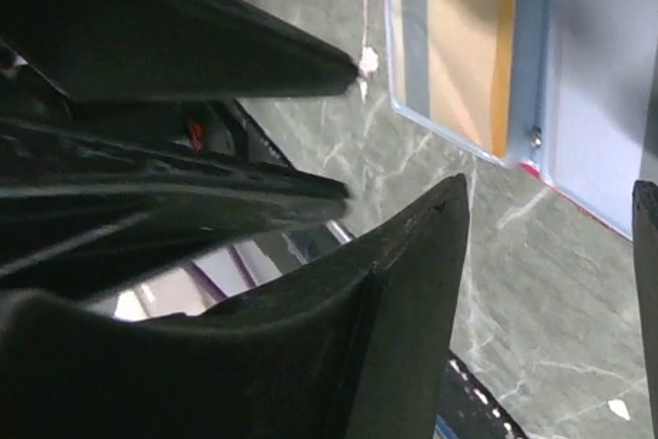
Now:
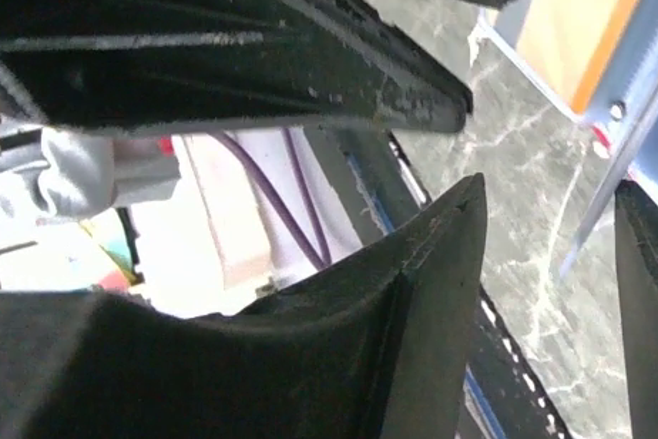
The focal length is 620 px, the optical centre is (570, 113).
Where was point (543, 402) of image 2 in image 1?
[497, 412]
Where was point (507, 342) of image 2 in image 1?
[454, 363]
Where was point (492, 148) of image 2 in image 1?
[399, 176]
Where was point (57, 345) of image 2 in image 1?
on the gripper
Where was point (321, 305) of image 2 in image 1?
on the gripper
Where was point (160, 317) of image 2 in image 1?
on the gripper
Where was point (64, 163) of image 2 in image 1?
out of view
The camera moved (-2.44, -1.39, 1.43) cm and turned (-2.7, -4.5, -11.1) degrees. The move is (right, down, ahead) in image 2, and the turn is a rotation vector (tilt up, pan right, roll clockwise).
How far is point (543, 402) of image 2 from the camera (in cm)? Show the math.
Match in image 1: (497, 412)
Lens distortion: small
With the camera's turn undone = (497, 412) rotated by (2.7, 4.5, 11.1) degrees = (495, 360)
Shift in x = 495 - 543 = -48 px
Pixels from centre = 495 - 570 = -75 px
Depth = (focal length * move right - pixels from centre * move ahead) / shift = (620 * (-2.44) - (-75) * 1.43) / (-48) = (-1512.8 - (-107.25)) / (-48) = -1405.55 / (-48) = 29.3 cm
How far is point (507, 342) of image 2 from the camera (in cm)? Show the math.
Match in image 1: (454, 363)
Lens distortion: small
With the camera's turn undone = (454, 363) rotated by (2.7, 4.5, 11.1) degrees = (463, 305)
Shift in x = 463 - 507 = -44 px
Pixels from centre = 463 - 570 = -107 px
Depth = (focal length * move right - pixels from centre * move ahead) / shift = (620 * (-2.44) - (-107) * 1.43) / (-44) = (-1512.8 - (-153.01)) / (-44) = -1359.79 / (-44) = 30.9 cm
